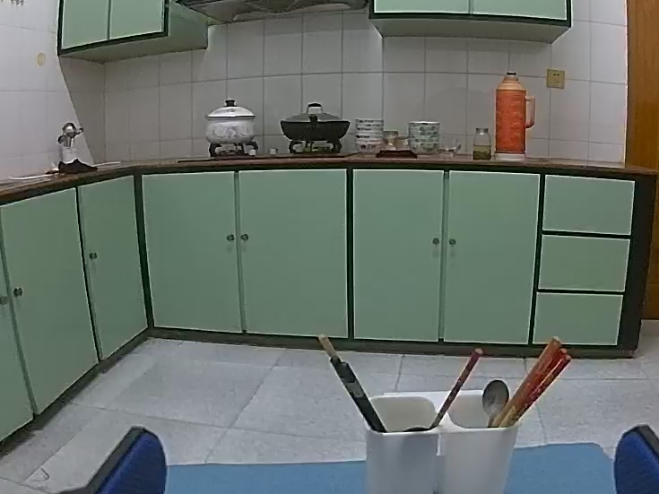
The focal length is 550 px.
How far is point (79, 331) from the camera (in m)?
1.756
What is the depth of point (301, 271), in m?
2.190
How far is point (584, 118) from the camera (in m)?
2.423
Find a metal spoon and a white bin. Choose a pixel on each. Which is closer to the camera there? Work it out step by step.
Metal spoon: at (494, 396), depth ≈ 55.6 cm
White bin: at (399, 461), depth ≈ 49.9 cm
Depths: 49.9 < 55.6
Closer to the camera: white bin
